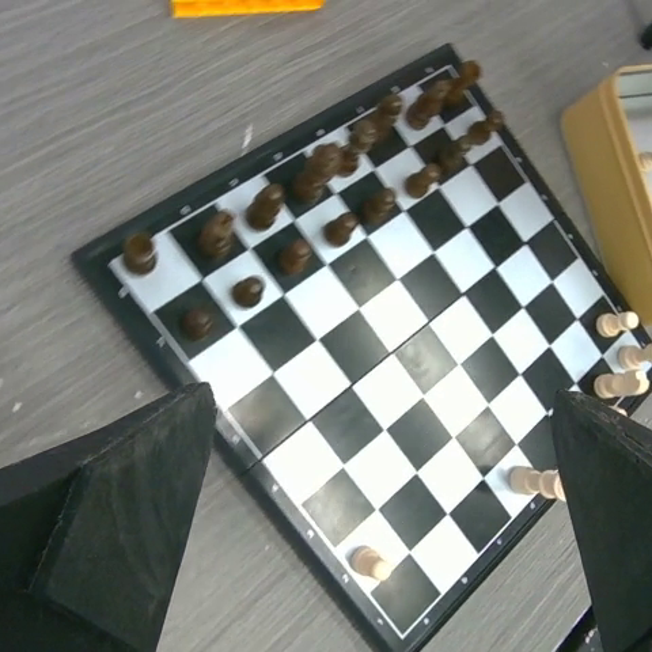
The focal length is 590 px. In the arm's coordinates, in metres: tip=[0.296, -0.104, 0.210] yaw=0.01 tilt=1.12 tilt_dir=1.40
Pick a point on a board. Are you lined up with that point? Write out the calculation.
Board: at (389, 372)
Going straight down, the gripper lands at: (268, 431)
Gap right in the image ≈ 0.069 m
Gap up in the image ≈ 0.035 m
Image right, in the arm's axes = (cos(yaw), sin(yaw)) = (cos(0.01), sin(0.01)) = (1.000, 0.010)
Image up, in the arm's axes = (-sin(yaw), cos(yaw)) = (-0.010, 1.000)
Move = gap right * image right + gap up * image up = 0.069 * (1.000, 0.010) + 0.035 * (-0.010, 1.000) = (0.069, 0.036) m
Target = tip + move = (0.296, -0.104) + (0.069, 0.036) = (0.365, -0.068) m
Distance to move = sqrt(0.069^2 + 0.036^2) = 0.078 m
Lined up (within 0.02 m)? 0.078 >= 0.02, so no
